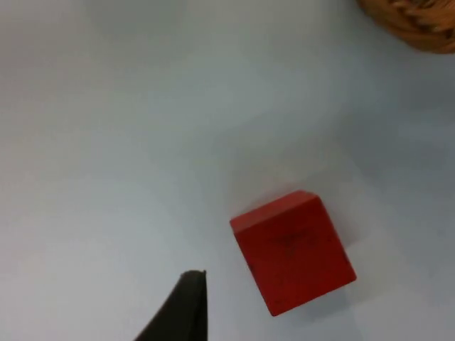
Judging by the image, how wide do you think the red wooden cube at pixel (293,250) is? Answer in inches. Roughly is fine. about 2 in
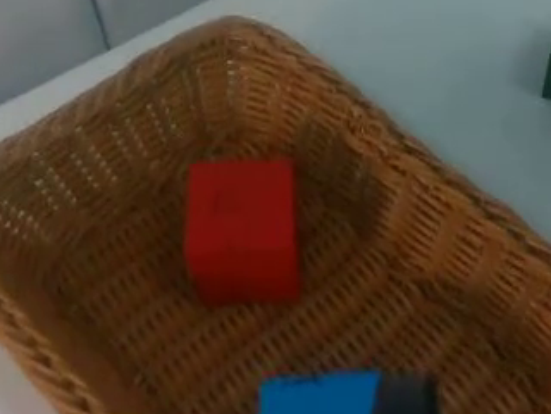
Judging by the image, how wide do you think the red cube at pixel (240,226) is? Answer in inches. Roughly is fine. about 2 in
